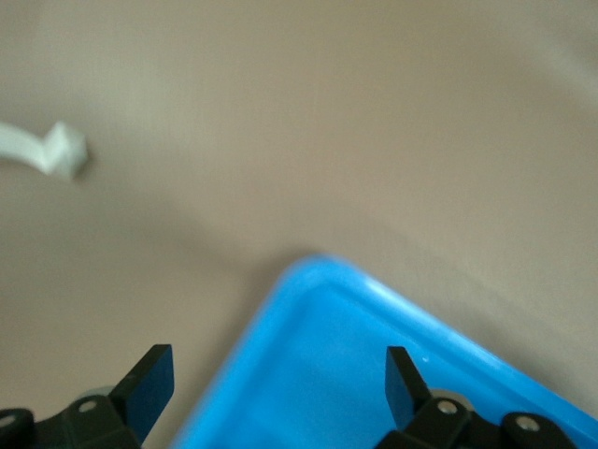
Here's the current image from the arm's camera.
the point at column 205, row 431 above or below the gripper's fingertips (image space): below
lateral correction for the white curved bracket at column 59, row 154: left
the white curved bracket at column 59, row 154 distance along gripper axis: 94 mm
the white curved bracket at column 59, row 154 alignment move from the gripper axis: 158 mm to the left; 105 mm up
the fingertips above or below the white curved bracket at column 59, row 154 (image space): below
